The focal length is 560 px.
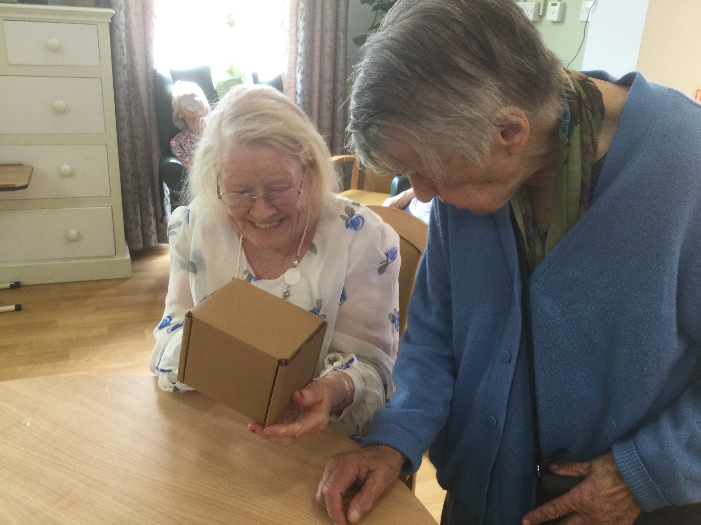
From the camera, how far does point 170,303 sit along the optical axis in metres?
1.26

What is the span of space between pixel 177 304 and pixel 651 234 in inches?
37.6

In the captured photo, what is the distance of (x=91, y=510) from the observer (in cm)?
78

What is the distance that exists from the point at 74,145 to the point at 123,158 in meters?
0.49

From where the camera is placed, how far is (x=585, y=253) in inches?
30.6

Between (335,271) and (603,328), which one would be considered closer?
(603,328)

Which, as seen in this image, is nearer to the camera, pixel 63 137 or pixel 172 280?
pixel 172 280

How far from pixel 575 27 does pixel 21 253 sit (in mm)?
3327

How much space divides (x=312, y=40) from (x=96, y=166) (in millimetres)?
1765

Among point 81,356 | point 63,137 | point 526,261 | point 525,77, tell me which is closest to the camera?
point 525,77

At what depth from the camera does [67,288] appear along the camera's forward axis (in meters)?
3.21

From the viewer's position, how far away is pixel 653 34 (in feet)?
7.48

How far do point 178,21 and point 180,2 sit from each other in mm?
119

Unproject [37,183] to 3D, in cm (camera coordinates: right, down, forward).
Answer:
(-171, -43, 305)

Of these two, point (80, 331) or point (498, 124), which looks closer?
point (498, 124)

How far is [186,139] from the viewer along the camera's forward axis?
3.36 meters

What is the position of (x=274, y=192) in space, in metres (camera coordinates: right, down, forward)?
(-0.16, -0.15, 1.16)

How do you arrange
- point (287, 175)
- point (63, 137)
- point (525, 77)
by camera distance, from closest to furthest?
point (525, 77), point (287, 175), point (63, 137)

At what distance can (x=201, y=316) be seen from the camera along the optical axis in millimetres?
792

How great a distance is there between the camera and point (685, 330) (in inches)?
29.6

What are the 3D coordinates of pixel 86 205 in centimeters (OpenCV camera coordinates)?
(-151, -33, 318)

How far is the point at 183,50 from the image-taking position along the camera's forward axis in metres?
3.74

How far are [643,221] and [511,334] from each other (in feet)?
0.82
